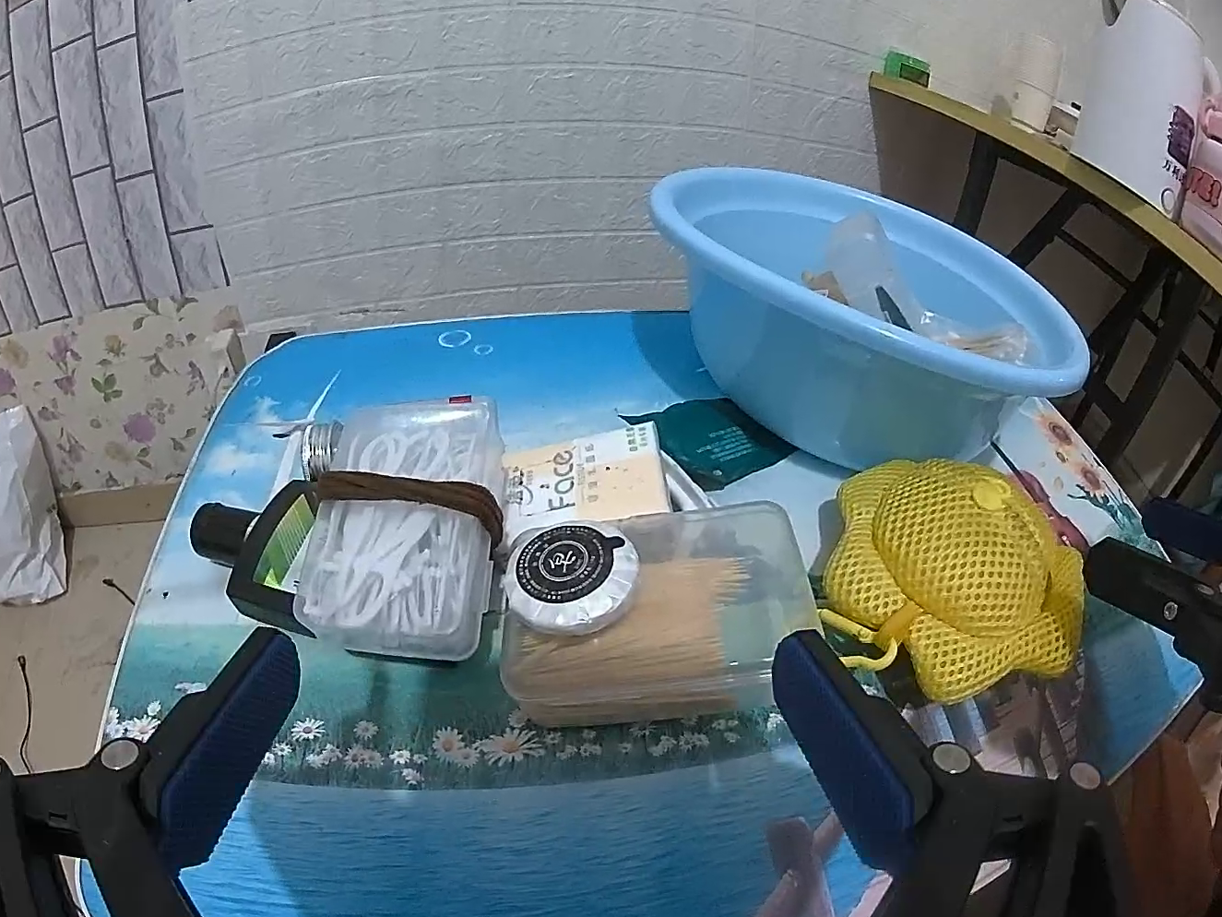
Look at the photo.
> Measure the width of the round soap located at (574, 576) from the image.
3.7cm
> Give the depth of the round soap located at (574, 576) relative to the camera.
15.6cm
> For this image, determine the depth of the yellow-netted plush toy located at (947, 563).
14.8cm
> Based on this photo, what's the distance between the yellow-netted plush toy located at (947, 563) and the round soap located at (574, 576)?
12.5cm
